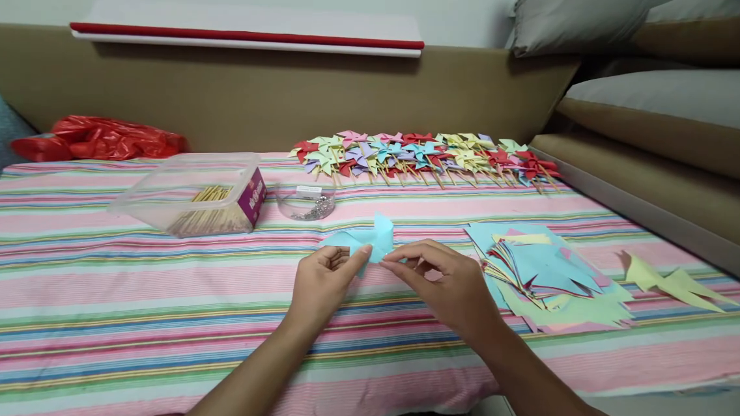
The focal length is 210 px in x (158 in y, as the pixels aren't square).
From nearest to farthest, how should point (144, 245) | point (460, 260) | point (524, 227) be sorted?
point (460, 260), point (144, 245), point (524, 227)

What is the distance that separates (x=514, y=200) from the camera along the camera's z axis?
0.495m

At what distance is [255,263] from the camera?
12.89 inches

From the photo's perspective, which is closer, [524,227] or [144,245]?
[144,245]

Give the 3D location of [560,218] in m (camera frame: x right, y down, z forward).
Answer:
(0.415, 0.031, 0.464)

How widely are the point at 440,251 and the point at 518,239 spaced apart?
0.276 meters

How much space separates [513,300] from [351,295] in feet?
0.743

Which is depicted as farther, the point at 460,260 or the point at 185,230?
the point at 185,230

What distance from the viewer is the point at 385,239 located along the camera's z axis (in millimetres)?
269

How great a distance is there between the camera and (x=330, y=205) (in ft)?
1.517

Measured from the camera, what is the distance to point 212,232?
0.373m

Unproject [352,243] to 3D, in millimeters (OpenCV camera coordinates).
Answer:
(-22, 59, 260)

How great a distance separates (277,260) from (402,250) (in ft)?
0.726

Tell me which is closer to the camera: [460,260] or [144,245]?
[460,260]

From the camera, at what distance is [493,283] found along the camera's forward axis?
324 millimetres

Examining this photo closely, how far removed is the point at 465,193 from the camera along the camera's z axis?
516 millimetres

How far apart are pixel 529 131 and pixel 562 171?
27.1 centimetres

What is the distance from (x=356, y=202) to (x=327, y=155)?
223 millimetres

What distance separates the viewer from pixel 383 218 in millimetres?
280

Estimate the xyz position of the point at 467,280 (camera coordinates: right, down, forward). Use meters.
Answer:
(0.085, 0.084, 0.185)

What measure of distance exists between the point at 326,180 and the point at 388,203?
198 mm

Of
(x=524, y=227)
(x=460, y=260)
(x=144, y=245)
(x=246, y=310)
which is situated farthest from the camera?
(x=524, y=227)

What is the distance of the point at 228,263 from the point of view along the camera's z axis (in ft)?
1.069
